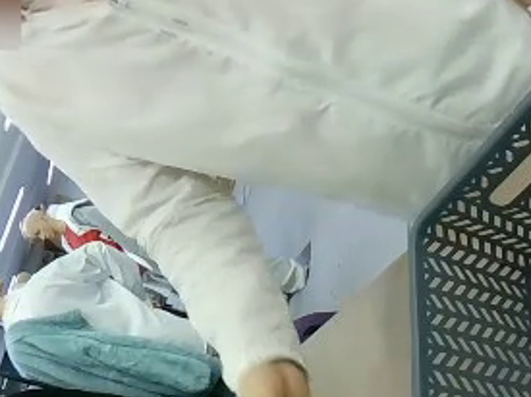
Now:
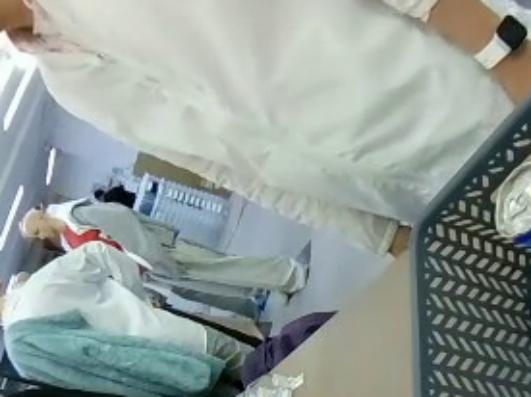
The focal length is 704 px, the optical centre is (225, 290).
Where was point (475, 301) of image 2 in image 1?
[475, 302]
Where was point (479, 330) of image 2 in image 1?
[478, 330]
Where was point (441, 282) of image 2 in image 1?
[440, 282]
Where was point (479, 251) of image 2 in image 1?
[478, 251]
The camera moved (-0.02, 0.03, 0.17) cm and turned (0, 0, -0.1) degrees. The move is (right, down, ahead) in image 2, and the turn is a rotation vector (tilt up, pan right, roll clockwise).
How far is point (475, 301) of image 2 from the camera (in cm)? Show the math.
Same point in image 1: (475, 302)
Lens distortion: too large to triangulate
Depth ≈ 50.3 cm
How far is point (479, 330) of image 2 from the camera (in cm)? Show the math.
Same point in image 1: (478, 330)
Lens distortion: too large to triangulate
Depth ≈ 49.2 cm
